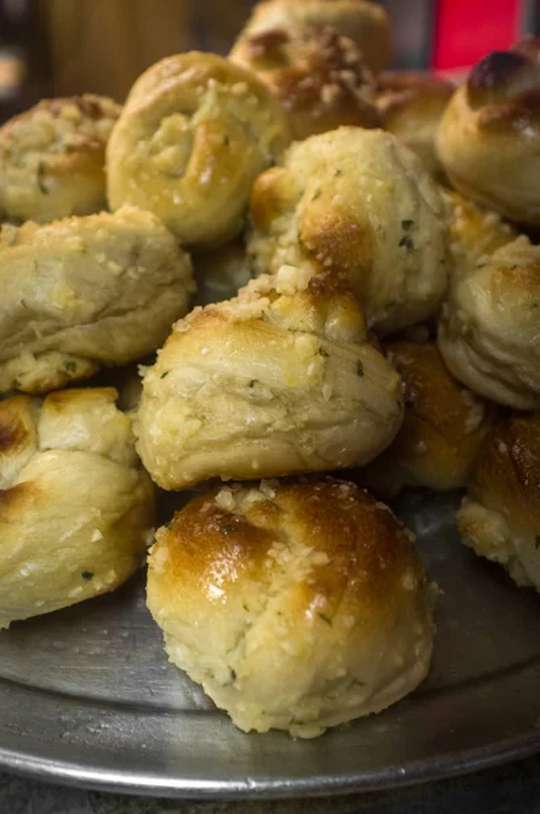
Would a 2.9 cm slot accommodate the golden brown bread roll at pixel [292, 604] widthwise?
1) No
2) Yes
1
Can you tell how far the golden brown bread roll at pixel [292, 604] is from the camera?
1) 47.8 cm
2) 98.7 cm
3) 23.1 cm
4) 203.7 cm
3
